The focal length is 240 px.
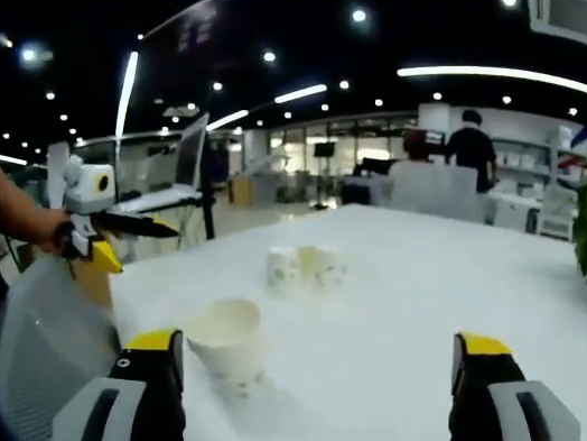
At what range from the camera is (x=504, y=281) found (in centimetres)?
35.9

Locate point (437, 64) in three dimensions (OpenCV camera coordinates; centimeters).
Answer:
(221.2, -255.2, 266.9)

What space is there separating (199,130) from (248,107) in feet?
18.16

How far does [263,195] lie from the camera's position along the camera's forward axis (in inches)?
228.24

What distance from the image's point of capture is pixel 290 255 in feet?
1.27

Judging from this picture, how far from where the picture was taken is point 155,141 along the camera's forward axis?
224.58 inches

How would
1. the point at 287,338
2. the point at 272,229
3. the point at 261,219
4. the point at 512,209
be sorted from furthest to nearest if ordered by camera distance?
1. the point at 261,219
2. the point at 512,209
3. the point at 272,229
4. the point at 287,338

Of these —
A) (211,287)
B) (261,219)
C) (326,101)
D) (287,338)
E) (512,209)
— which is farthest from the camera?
(326,101)

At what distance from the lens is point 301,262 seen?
1.330ft

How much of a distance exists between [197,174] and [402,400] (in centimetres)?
70.3

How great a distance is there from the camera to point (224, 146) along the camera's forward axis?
5.87m

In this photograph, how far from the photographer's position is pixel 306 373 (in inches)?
9.12

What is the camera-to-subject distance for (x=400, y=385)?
0.19 m

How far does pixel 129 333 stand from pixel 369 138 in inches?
239.76

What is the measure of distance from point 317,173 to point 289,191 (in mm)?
854

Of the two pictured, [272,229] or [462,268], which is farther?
[272,229]

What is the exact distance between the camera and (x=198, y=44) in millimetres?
570

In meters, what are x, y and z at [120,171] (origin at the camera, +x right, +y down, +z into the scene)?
(-4.946, -1.433, 5.329)

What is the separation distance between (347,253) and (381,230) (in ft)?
0.85

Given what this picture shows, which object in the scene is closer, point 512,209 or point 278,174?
point 512,209

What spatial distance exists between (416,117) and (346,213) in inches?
205.00

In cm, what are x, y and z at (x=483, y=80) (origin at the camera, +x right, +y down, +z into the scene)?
(357.0, -282.0, 287.4)

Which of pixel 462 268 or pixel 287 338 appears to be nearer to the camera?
pixel 287 338
